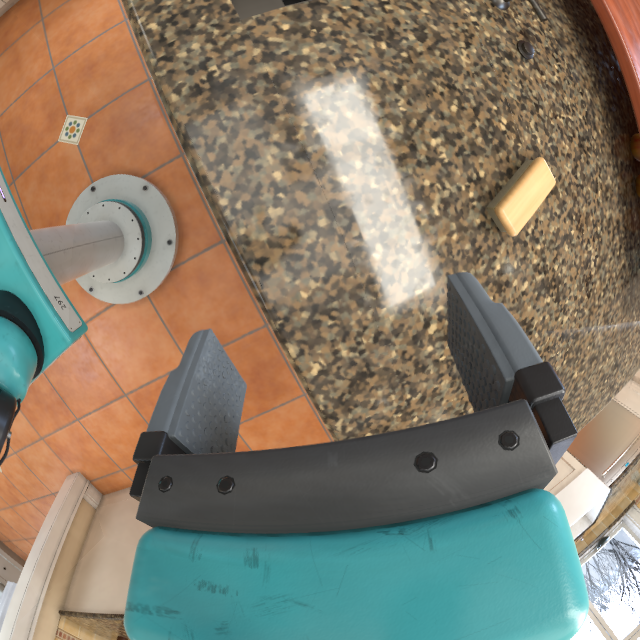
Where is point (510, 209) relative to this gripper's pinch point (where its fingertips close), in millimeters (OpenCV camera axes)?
(267, -165, 252)

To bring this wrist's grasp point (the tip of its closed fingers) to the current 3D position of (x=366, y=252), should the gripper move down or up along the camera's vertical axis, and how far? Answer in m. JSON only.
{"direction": "up", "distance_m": 0.096}

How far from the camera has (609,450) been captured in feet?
4.384

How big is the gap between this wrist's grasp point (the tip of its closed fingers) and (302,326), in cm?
29.8

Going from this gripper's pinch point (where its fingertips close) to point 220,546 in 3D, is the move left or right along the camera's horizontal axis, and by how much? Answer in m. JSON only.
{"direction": "left", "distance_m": 0.026}

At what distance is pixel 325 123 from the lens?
1.135ft

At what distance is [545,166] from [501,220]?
0.132m

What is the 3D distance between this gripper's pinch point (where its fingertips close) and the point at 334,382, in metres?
0.346

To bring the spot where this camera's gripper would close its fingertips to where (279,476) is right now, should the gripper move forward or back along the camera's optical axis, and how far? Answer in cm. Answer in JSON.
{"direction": "back", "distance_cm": 6.9}

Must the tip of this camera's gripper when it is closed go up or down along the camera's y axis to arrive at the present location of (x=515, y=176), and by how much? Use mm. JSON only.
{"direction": "up", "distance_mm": 232}

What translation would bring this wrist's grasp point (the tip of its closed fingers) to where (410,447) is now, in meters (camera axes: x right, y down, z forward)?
(0.012, 0.019, -0.071)

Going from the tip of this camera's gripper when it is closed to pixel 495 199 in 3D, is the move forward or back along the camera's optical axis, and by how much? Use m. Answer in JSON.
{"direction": "forward", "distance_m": 0.278}

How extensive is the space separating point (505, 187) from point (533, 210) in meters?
0.056

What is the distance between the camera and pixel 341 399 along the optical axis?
1.569 feet

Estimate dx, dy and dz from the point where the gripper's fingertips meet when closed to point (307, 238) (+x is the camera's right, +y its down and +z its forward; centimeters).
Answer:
(-2.2, -10.9, 26.0)

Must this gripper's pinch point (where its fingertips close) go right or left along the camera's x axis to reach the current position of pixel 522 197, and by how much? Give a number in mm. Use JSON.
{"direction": "right", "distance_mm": 291}

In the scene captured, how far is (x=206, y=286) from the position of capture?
1268mm

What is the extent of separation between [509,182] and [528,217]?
0.064m

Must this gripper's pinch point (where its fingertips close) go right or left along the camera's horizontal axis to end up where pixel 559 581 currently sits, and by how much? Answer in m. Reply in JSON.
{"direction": "right", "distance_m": 0.033}

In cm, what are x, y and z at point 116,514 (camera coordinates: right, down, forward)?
(-116.4, 111.2, 133.2)
